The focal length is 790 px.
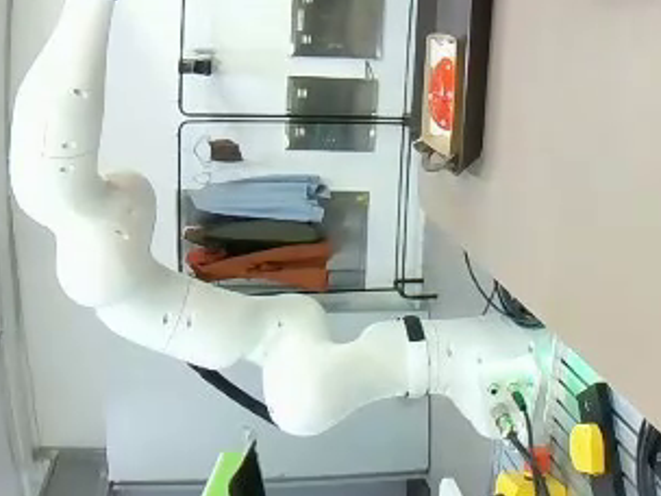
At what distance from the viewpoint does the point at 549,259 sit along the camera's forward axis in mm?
707

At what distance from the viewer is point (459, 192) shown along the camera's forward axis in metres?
0.99

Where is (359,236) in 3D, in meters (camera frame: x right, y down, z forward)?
(0.163, -0.067, 4.472)

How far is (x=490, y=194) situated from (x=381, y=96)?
3535mm

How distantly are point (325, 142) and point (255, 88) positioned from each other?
490 mm

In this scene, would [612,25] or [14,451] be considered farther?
[14,451]

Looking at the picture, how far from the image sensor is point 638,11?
52.5cm

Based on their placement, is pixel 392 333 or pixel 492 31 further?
pixel 392 333

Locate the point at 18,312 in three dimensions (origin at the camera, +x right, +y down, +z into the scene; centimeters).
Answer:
(-182.0, 36.4, 434.3)

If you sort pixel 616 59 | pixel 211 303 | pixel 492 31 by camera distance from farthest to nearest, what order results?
pixel 211 303
pixel 492 31
pixel 616 59

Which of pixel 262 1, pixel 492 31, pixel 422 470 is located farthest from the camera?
pixel 422 470

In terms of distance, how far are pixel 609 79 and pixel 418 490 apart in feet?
14.37

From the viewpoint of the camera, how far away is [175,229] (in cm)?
440.3

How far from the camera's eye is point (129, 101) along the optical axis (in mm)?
4242

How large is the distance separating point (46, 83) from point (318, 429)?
1.838ft

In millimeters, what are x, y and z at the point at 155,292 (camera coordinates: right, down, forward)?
(-221, 55, 976)

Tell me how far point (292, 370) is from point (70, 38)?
50.9 centimetres

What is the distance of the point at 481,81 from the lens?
88.5cm

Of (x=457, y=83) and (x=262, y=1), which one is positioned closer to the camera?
(x=457, y=83)

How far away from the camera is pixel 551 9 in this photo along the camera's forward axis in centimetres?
68.6

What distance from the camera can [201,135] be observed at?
4.31 meters

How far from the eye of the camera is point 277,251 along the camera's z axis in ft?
14.29

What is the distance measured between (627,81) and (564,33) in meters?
0.13
